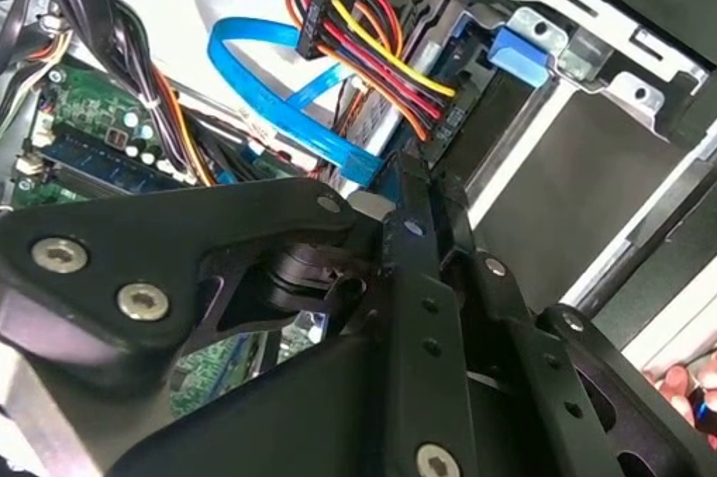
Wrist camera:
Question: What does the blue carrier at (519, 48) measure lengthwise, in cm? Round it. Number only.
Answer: 2

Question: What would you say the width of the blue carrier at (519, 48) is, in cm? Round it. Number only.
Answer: 1

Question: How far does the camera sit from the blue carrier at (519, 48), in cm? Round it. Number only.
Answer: 15

